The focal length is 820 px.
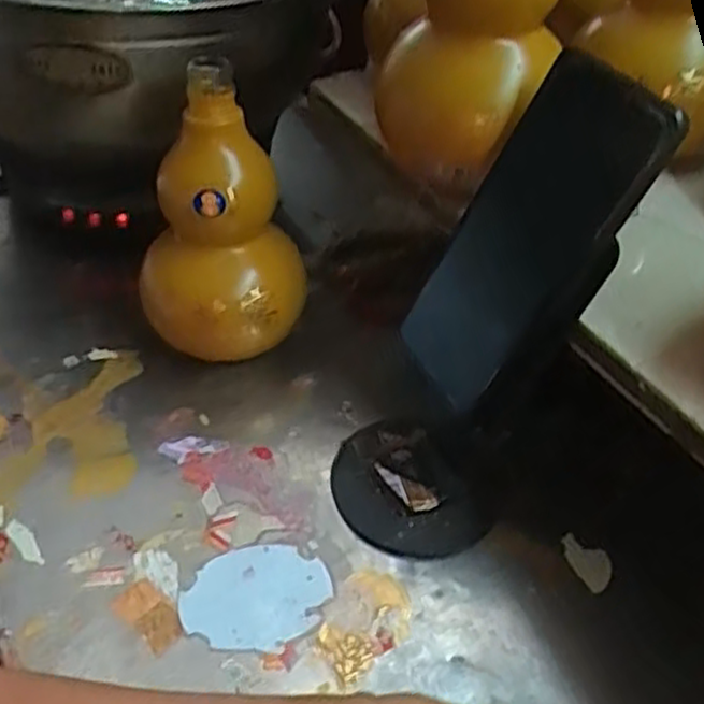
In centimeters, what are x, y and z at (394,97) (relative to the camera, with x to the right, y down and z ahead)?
(2.2, -13.0, 41.4)

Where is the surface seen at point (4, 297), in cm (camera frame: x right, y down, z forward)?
(-23.4, -3.7, 54.9)

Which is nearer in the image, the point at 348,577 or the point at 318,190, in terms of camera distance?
the point at 348,577

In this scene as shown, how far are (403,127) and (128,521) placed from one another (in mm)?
243

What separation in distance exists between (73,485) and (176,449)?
56mm

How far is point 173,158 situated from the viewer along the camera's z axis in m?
0.455

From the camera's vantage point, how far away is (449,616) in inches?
15.21

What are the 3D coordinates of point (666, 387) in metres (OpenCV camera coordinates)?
(0.125, 0.014, 0.325)

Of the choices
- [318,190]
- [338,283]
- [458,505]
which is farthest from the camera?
[318,190]

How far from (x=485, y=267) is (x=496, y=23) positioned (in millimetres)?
117

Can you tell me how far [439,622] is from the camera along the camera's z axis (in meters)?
0.384

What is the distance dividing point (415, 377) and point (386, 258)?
7.66 inches

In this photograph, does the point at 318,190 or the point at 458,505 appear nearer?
the point at 458,505

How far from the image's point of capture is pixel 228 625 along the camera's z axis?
375 mm

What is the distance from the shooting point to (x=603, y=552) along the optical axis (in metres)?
0.413

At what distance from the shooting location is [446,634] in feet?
1.246

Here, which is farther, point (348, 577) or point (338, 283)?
point (338, 283)

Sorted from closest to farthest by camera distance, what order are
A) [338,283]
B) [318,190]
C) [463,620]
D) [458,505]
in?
[463,620] < [458,505] < [338,283] < [318,190]

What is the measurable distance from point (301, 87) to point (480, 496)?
328mm

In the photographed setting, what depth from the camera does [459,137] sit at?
0.402 metres

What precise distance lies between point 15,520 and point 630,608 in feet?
0.999

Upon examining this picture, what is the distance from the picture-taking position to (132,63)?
0.472m

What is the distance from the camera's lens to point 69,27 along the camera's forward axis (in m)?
0.441
